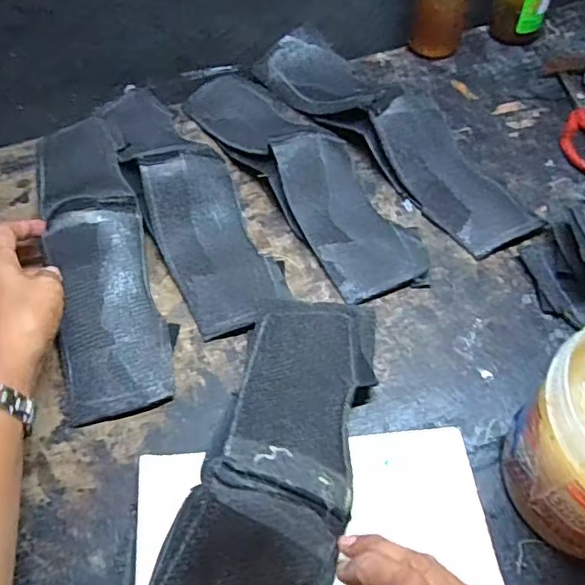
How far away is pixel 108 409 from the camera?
426mm

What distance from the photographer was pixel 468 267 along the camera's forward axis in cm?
50.7

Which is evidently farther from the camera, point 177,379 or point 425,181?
point 425,181

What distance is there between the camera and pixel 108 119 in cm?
60.5

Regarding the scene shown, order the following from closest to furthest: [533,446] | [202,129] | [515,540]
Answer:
[533,446], [515,540], [202,129]

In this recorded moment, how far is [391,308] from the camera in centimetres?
48.2

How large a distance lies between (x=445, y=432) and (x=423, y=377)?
5.4 centimetres

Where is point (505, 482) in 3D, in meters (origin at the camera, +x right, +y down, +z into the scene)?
(0.148, 0.132, 0.396)

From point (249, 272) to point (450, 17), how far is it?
1.290ft

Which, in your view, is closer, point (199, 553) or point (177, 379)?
point (199, 553)

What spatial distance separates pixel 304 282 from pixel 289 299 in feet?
0.128

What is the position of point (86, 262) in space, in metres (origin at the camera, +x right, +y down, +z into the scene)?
(-0.171, -0.025, 0.471)

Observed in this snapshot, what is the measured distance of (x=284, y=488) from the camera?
309 mm

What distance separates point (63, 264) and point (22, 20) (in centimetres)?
27.6

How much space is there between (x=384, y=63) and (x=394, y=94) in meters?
0.146

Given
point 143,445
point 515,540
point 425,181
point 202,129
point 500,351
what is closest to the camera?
point 515,540

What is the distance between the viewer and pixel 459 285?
0.498 meters

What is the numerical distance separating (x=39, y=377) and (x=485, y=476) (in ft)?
1.120

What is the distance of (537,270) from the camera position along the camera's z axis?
49.5 cm

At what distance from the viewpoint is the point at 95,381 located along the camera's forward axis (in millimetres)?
437

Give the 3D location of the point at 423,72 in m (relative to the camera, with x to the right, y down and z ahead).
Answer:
(0.154, -0.259, 0.668)

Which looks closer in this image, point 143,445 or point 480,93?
point 143,445

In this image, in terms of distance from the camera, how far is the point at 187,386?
0.442 m
